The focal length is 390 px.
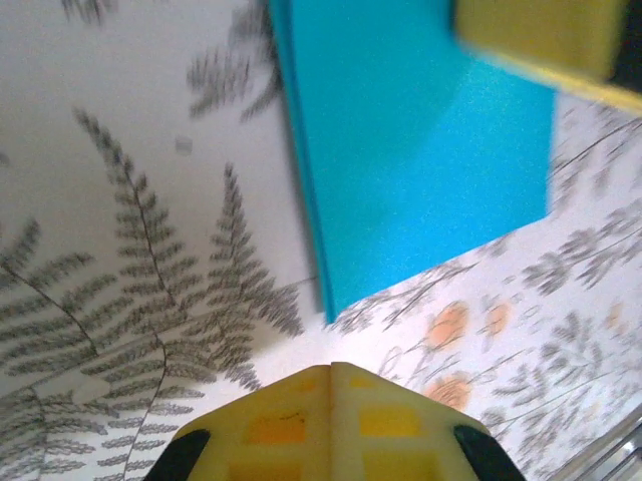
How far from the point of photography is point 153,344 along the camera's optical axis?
8.9 cm

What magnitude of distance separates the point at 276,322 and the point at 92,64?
0.226 ft

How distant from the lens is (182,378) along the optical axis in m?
0.095

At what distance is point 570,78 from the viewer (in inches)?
3.00

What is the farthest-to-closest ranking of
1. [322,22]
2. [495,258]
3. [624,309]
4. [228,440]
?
[624,309] → [495,258] → [322,22] → [228,440]

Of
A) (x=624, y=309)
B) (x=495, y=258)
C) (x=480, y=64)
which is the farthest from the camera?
(x=624, y=309)

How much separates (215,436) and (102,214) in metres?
0.047

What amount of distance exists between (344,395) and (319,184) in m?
0.048

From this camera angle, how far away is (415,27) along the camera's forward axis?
9.4 centimetres

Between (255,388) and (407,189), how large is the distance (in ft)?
0.226

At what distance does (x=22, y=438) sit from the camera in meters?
0.082

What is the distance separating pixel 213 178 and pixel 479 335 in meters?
0.118

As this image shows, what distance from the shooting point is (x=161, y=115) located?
75 millimetres

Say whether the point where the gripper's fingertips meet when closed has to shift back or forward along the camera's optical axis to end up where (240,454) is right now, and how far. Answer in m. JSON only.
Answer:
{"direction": "back", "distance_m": 0.035}

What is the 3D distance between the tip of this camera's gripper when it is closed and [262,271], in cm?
3.2

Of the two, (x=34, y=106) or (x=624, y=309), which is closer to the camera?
(x=34, y=106)

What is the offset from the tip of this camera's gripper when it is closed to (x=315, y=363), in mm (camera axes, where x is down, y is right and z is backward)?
(1, -4, -21)

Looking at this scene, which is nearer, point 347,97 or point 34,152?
point 34,152

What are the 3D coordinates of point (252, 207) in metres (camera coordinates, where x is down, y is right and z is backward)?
(-0.008, -0.017, -0.090)

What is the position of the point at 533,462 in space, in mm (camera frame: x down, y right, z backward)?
(122, 115, -213)

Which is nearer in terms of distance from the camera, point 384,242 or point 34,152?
point 34,152

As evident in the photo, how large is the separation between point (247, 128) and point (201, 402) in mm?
69

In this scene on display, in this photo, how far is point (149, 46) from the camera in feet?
0.233

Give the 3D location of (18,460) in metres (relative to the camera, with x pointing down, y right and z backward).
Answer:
(0.047, -0.065, -0.083)

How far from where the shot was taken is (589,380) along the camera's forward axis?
8.45 inches

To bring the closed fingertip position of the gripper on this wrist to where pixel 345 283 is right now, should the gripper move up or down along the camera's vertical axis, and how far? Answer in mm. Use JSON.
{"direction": "up", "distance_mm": 23}

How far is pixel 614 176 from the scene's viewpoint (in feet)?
0.529
